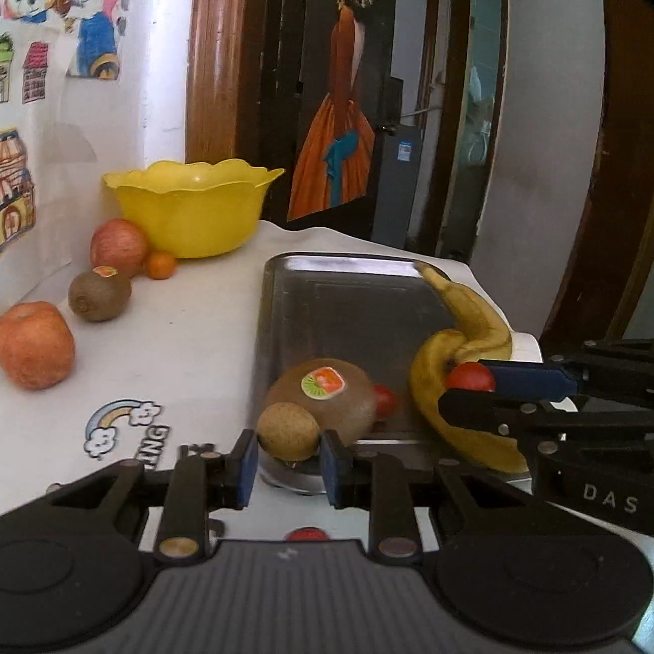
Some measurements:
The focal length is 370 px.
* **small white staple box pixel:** not in view
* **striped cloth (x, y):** can't see any striped cloth
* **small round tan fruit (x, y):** (289, 430)
